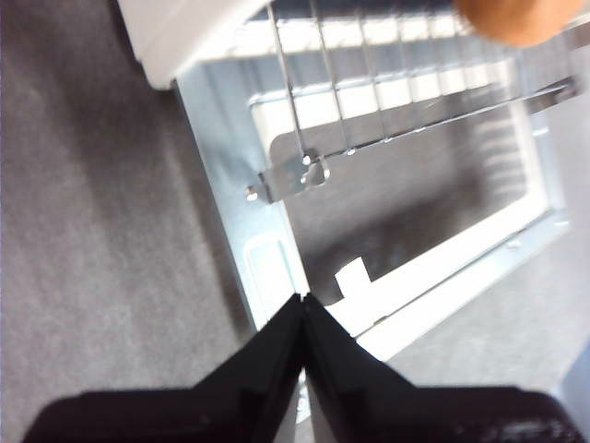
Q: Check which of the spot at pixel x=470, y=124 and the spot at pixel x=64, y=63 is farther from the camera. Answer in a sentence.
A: It would be the spot at pixel x=470, y=124.
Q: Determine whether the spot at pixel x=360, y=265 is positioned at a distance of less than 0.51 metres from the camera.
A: yep
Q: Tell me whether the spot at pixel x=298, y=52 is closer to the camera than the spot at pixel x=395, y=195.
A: yep
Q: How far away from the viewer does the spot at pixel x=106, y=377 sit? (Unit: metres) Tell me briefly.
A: 0.186 metres, roughly.
